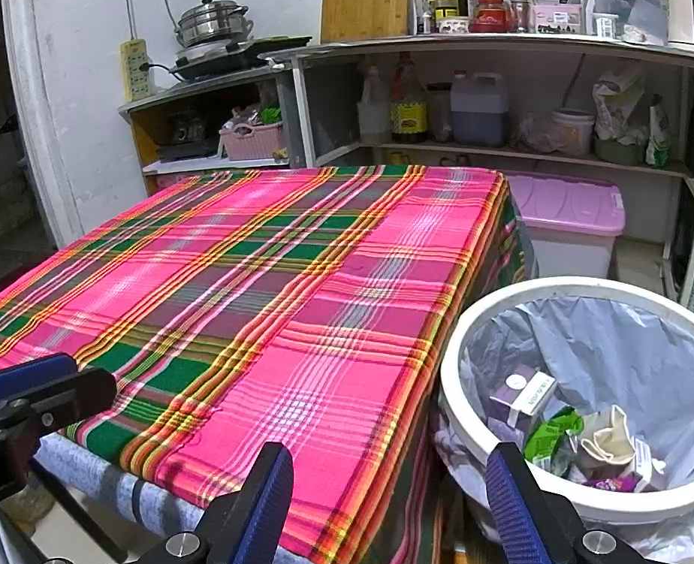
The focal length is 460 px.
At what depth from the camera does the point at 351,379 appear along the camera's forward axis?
0.890ft

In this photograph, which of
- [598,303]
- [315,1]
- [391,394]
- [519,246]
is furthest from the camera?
[315,1]

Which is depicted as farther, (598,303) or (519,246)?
(519,246)

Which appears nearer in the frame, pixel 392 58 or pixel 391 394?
pixel 391 394

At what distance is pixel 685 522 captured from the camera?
0.200 m

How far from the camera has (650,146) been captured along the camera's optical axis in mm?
1014

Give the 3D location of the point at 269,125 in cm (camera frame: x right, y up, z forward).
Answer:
(-22.0, 43.9, 123.2)

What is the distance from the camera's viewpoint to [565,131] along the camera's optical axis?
3.690 feet

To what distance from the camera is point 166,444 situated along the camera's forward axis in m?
0.233

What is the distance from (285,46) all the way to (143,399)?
1314 millimetres

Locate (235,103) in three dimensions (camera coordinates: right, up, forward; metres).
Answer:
(-0.378, 0.604, 1.442)

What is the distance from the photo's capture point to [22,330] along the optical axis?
1.341 ft

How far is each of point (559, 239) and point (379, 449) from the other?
857mm

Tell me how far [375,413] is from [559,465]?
6.10 inches

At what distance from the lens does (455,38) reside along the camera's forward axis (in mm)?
900

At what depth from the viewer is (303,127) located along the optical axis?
1.208m

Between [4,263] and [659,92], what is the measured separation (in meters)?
3.336

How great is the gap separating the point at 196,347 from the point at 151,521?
141 millimetres

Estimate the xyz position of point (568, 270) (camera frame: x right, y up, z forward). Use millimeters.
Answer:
(497, 35, 964)

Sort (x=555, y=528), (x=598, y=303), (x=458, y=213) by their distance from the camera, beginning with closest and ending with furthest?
(x=555, y=528) < (x=598, y=303) < (x=458, y=213)

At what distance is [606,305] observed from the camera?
0.375 meters

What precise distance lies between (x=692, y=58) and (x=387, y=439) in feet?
3.235

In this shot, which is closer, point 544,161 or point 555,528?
point 555,528
